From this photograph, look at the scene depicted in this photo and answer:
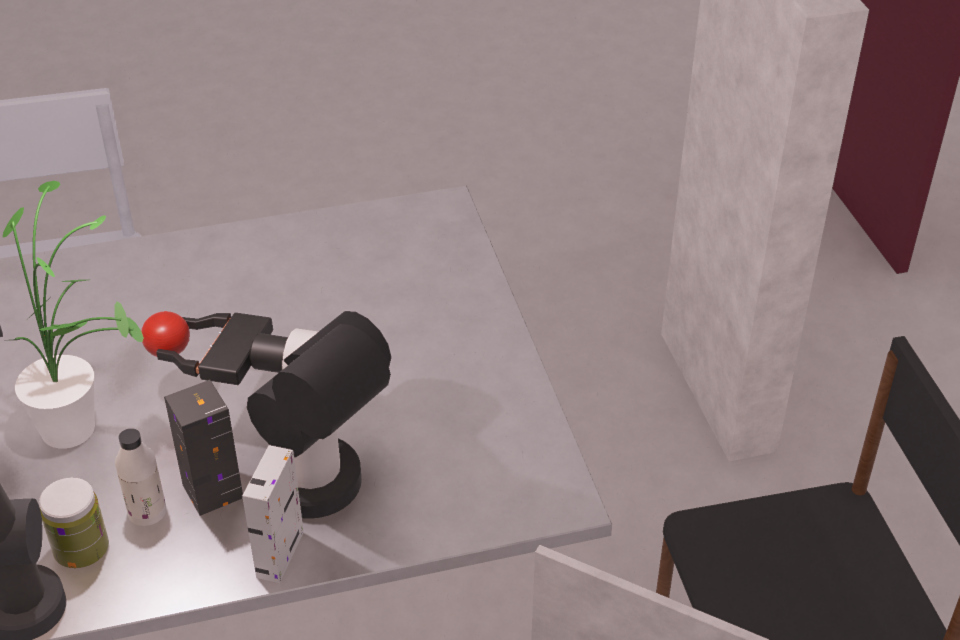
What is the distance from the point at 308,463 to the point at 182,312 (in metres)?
0.508

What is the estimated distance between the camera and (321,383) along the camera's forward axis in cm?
184.5

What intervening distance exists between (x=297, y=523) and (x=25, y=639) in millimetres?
393

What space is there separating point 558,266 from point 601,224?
0.234 meters

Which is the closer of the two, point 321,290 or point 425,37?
point 321,290

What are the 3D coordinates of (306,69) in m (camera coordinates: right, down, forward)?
(-0.584, -0.843, 4.742)

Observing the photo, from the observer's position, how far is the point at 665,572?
2.762m

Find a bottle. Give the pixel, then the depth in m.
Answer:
(139, 479), 1.981 m

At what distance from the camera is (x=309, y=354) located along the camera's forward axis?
6.175 feet

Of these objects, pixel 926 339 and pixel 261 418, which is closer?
pixel 261 418

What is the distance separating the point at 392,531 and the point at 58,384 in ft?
1.815

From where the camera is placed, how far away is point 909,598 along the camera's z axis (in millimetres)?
2550

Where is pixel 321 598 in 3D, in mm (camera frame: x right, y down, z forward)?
(-350, 616, 3114)

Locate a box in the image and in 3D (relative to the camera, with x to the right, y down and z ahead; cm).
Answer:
(204, 446), at (-38.7, 17.8, 197.9)

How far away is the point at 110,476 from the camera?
2.117 meters

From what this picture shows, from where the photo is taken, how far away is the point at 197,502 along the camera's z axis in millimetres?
2039

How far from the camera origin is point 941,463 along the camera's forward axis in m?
2.390

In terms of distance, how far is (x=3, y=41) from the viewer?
487.5 centimetres
